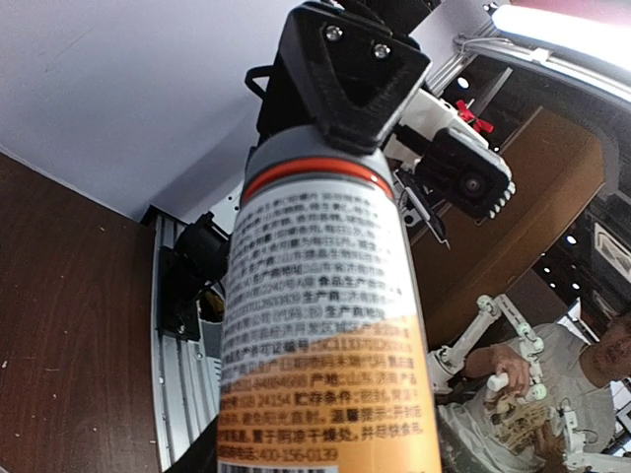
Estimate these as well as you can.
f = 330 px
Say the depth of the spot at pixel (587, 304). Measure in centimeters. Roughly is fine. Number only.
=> 334
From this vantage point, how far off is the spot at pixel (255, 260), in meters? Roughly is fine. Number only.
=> 0.06
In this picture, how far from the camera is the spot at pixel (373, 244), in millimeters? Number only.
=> 65
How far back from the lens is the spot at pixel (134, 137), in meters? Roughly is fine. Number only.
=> 0.53
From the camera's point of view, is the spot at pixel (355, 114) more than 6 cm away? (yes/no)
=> yes
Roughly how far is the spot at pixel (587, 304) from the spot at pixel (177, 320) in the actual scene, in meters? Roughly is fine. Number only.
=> 4.68
